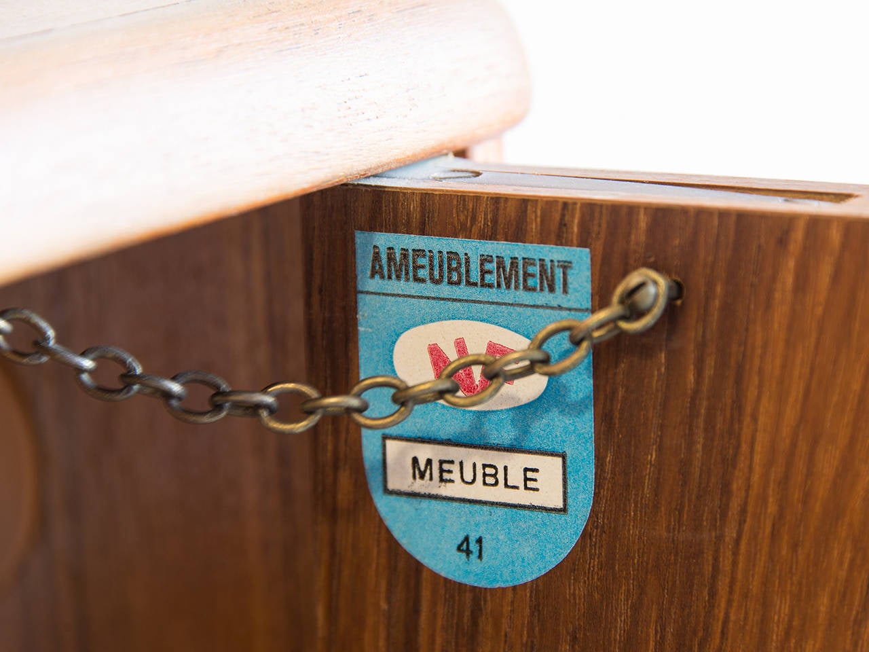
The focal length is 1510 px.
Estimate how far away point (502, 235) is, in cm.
20.5
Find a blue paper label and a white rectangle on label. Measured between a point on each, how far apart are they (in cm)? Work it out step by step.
Blue paper label: at (497, 445), depth ≈ 21.4 cm
White rectangle on label: at (474, 474), depth ≈ 21.7 cm
Gap in the image plane ≈ 0.5 cm
Depth gap = 21.7 − 21.4 = 0.3 cm
Straight-line distance = √(gap in the image plane² + depth gap²) = √(0.5² + 0.3²) = 0.6 cm
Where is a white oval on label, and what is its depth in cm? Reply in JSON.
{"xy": [456, 343], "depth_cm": 21.2}
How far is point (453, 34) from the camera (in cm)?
23.4
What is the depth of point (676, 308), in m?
0.200
